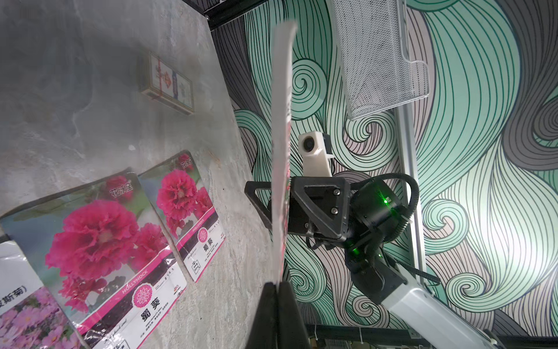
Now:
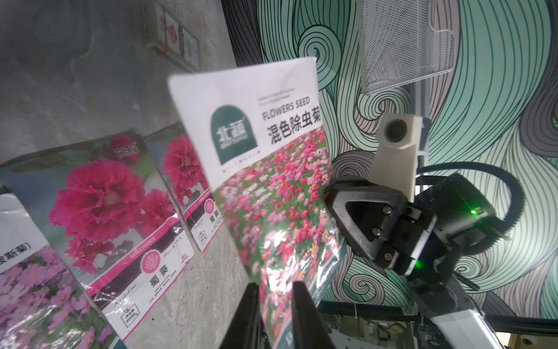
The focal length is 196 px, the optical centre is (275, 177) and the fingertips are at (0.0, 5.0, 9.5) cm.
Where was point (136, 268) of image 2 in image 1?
[128, 302]
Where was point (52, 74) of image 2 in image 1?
[56, 129]
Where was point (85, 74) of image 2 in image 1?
[85, 124]
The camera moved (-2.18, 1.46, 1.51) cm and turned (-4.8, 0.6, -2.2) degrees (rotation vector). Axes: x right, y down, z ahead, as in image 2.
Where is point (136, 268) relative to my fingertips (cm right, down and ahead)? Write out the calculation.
Match in image 1: (128, 302)
Lens distortion: small
With the camera's turn undone = (128, 302) rotated by (4.8, -0.6, 2.2) degrees = (128, 275)
Parallax in x = 128 - 136 = -8 px, too small to triangulate
Depth: about 21.3 cm
Right of the camera: about -15.1 cm
Down from the camera: about 9.2 cm
From the fingertips = (right, down, depth) - fingertips = (-15.1, 9.2, 21.3) - (0.0, 5.0, 9.5) = (-15.1, 4.2, 11.8) cm
Between the fingers? no
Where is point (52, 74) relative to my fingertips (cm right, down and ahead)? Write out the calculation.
Match in image 1: (56, 129)
Lens distortion: small, but non-square pixels can throw off triangulation
Depth: about 16.6 cm
Right of the camera: about -18.9 cm
Down from the camera: about -8.3 cm
From the fingertips = (right, down, depth) - fingertips = (-18.9, -8.3, 16.6) - (0.0, 5.0, 9.5) = (-18.9, -13.3, 7.1) cm
Between the fingers? no
